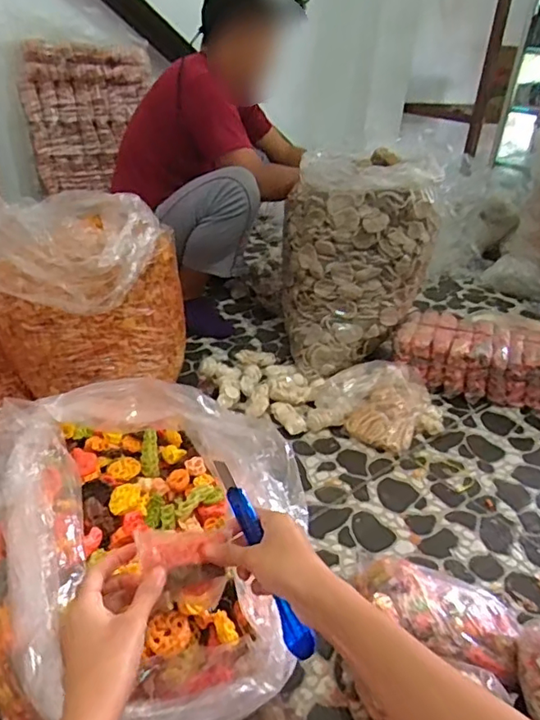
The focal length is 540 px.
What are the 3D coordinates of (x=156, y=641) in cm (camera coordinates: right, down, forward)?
(-9.7, 24.1, 46.5)

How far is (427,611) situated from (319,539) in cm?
28.0

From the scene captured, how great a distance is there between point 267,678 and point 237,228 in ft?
3.42

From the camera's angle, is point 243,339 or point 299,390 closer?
point 299,390

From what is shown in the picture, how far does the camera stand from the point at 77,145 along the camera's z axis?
173.7 cm

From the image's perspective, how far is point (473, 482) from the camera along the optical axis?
109.9cm

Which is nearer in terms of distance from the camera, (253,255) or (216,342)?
(216,342)

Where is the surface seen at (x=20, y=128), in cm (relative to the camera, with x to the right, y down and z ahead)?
(-76.6, -71.3, 167.1)

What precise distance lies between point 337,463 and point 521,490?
14.43 inches

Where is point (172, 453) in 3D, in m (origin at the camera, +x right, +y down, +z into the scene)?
(-0.120, 0.116, 0.672)

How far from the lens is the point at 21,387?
113.6 cm

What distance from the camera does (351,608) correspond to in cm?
35.9

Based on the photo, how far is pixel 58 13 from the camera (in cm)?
158.5

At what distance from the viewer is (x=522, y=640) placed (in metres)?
0.70

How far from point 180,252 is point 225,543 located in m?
1.03

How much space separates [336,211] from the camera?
4.013ft

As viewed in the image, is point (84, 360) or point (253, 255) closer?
point (84, 360)

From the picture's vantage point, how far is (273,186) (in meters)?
1.50

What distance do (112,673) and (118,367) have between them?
761mm

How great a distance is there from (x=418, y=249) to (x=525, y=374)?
0.38 meters

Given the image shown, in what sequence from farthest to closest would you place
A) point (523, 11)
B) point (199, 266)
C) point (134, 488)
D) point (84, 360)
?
point (523, 11) > point (199, 266) > point (84, 360) > point (134, 488)

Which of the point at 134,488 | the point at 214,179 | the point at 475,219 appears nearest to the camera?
the point at 134,488

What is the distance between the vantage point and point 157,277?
3.479 feet
